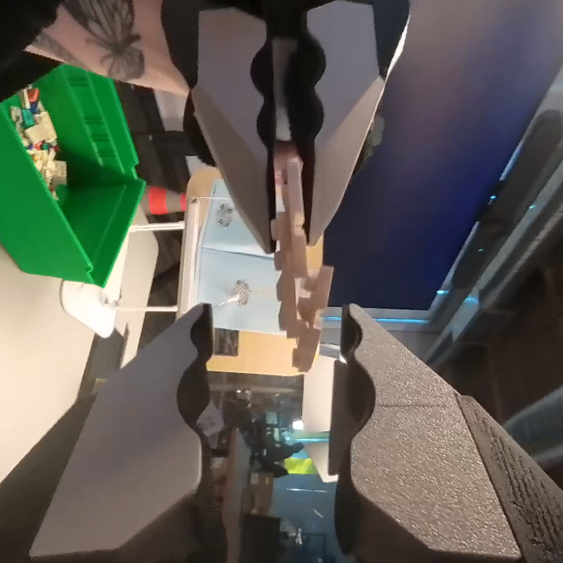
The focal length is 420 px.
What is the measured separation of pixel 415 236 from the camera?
2070 millimetres

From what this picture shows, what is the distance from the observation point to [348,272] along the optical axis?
233.0 cm

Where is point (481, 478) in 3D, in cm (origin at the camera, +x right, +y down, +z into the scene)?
(3.6, 3.5, 6.9)

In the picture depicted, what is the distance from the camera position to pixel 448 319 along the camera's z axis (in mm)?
4720

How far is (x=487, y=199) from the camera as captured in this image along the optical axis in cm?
186.7

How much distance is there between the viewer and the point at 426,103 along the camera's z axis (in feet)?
5.088

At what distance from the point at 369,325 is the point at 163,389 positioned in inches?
2.34

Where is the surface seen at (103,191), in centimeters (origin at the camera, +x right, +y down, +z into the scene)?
(-25.9, -12.3, 63.7)

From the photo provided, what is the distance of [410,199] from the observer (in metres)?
1.890

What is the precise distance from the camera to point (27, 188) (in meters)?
0.412

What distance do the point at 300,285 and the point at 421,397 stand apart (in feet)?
0.163

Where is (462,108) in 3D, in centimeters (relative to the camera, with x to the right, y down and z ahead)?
(62.7, -57.1, 155.9)

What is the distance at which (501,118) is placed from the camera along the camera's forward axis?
158.2 cm

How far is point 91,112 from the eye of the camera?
1.884 ft
